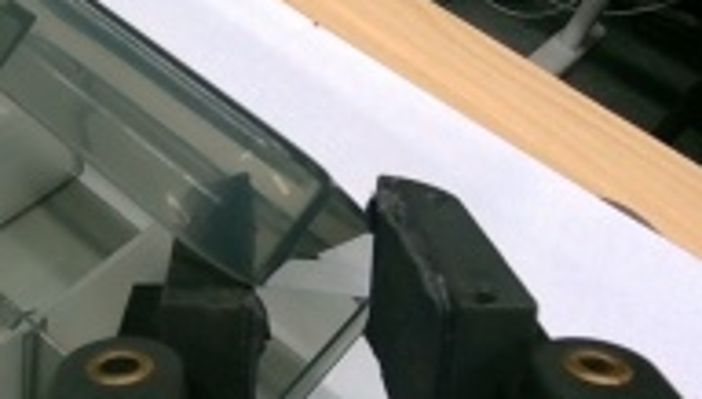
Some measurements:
The depth of the spot at pixel (319, 82) is thirty-one centimetres.
The image puts the spot at pixel (27, 9) at a depth of nine centimetres.
The distance between the lens and the spot at pixel (104, 283) is seventeen centimetres.
Of the spot at pixel (345, 225) and the spot at pixel (447, 60), the camera is farther from the spot at pixel (447, 60).
Of the spot at pixel (221, 199) and the spot at pixel (469, 129), the more remote from the camera is the spot at pixel (469, 129).
